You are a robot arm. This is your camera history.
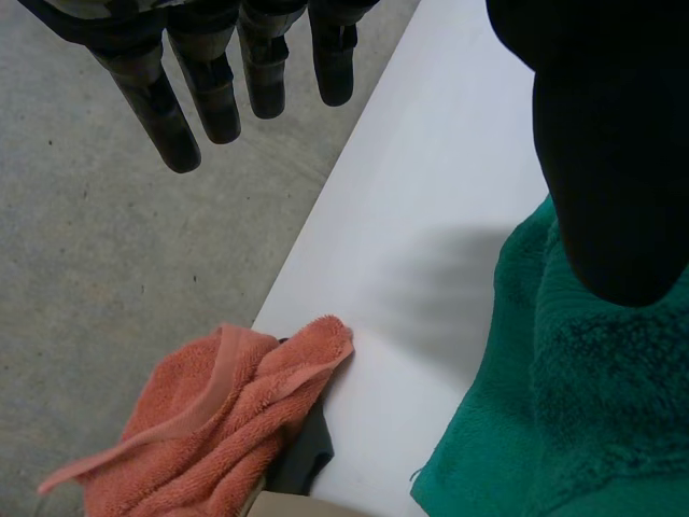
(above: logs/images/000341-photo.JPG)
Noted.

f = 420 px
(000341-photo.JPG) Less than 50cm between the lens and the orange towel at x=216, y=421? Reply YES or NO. YES
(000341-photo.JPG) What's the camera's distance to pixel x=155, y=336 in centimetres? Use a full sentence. The camera is separated from pixel x=155, y=336 by 55.5cm.
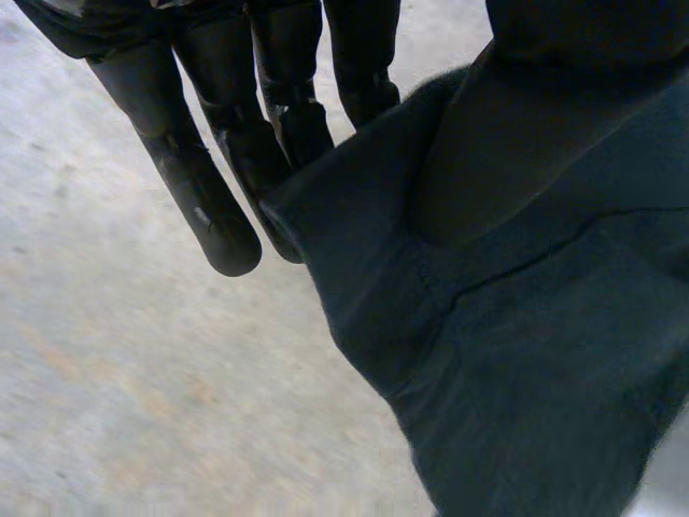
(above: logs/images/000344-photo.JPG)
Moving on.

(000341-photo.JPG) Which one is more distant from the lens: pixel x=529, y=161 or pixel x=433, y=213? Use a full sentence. Of pixel x=529, y=161 and pixel x=433, y=213, the one sitting further away is pixel x=433, y=213.
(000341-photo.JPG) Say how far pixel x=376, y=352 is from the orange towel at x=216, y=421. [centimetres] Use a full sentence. The direct distance between pixel x=376, y=352 and the orange towel at x=216, y=421 works out to 11.5cm.
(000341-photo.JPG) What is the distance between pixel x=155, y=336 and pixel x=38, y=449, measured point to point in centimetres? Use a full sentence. Pixel x=155, y=336 and pixel x=38, y=449 are 18.8cm apart.
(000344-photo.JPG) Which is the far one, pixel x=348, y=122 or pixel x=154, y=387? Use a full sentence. As for pixel x=348, y=122 and pixel x=154, y=387, the farther away is pixel x=348, y=122.
